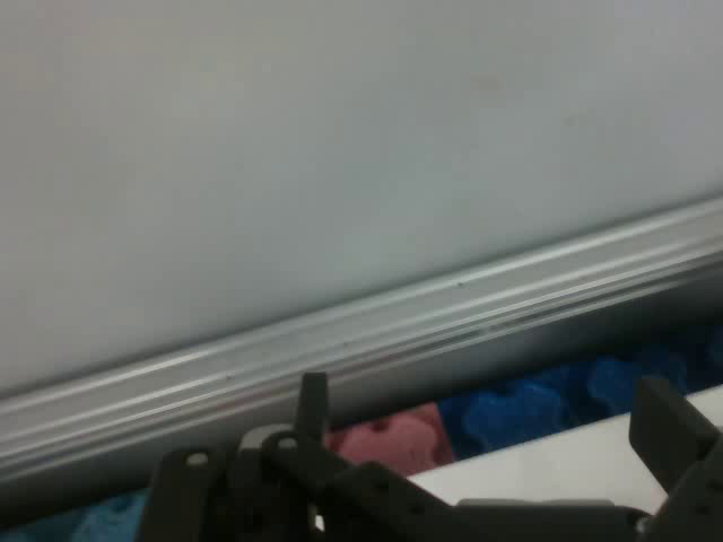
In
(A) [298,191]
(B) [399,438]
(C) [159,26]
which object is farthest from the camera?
(B) [399,438]

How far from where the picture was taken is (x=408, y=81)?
0.46 m

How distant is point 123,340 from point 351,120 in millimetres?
288

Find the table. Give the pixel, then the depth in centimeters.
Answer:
[543,465], 53.4 centimeters

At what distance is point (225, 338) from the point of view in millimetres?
611

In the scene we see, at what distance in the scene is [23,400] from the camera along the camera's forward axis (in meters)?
0.58

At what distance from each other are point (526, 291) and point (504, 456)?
0.15 m

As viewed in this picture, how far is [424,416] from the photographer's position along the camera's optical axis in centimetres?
69.9

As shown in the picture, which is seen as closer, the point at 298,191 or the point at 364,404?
the point at 298,191

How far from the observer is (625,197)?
2.041 ft

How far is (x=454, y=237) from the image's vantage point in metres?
0.60

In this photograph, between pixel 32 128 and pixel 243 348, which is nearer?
pixel 32 128

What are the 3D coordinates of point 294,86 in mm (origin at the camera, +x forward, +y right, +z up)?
(436, -43, 117)

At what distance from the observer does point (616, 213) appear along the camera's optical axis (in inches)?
25.09

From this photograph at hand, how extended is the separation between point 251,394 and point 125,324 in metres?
0.12

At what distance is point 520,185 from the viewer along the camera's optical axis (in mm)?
570

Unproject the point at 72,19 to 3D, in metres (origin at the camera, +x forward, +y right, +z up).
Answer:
(0.368, -0.154, 0.134)

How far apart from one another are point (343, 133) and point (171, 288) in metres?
0.20

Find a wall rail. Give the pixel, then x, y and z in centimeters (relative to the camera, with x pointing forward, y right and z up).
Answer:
(452, 315), at (60.1, 7.9, -4.0)
